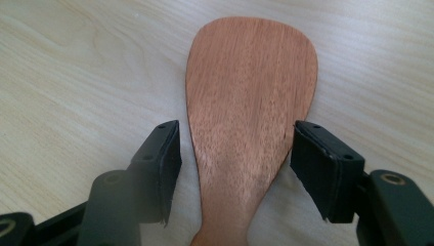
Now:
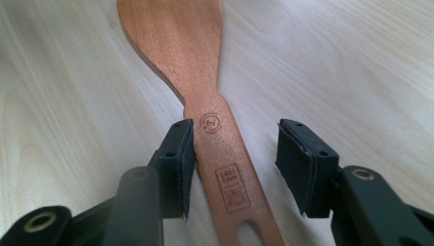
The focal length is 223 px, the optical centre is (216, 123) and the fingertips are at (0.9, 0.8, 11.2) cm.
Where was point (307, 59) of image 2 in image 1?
[110, 63]
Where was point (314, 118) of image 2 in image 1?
[119, 121]
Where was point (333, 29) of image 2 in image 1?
[135, 26]
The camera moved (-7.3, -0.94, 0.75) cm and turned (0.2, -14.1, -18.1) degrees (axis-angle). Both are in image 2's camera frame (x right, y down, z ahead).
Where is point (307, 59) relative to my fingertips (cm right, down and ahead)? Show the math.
Match in image 1: (110, 63)
Lens distortion: small
Without the rotation = (110, 63) rotated by (-0.2, 14.1, 18.1) degrees = (192, 48)
Shift in x = 192 - 307 = -115 px
Pixels from centre = 192 - 216 = -24 px
Depth = (focal length * move right - pixels from centre * move ahead) / shift = (223 * (-7.3) - (-24) * 0.75) / (-115) = (-1627.9 - (-18)) / (-115) = -1609.9 / (-115) = 14.0 cm
Right of the camera = (x - centre x) * depth / focal length = (307 - 216) * 14.0 / 223 = 5.7 cm
Down from the camera = (y - centre y) * depth / focal length = (59 - 123) * 14.0 / 223 = -4.0 cm
From the fingertips = (right, down, depth) - fingertips = (5.7, -4.0, 14.0) - (0.9, 0.8, 11.2) = (4.8, -4.8, 2.8) cm
Between the fingers? no
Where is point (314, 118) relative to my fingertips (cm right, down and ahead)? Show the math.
Match in image 1: (119, 121)
Lens distortion: small
Without the rotation = (119, 121) rotated by (-0.2, 14.1, 18.1) degrees = (183, 102)
Shift in x = 183 - 314 = -131 px
Pixels from centre = 183 - 216 = -33 px
Depth = (focal length * move right - pixels from centre * move ahead) / shift = (223 * (-7.3) - (-33) * 0.75) / (-131) = (-1627.9 - (-24.75)) / (-131) = -1603.15 / (-131) = 12.2 cm
Right of the camera = (x - centre x) * depth / focal length = (314 - 216) * 12.2 / 223 = 5.4 cm
Down from the camera = (y - centre y) * depth / focal length = (118 - 123) * 12.2 / 223 = -0.3 cm
From the fingertips = (right, down, depth) - fingertips = (5.4, -0.3, 12.2) - (0.9, 0.8, 11.2) = (4.5, -1.1, 1.0) cm
Between the fingers? maybe
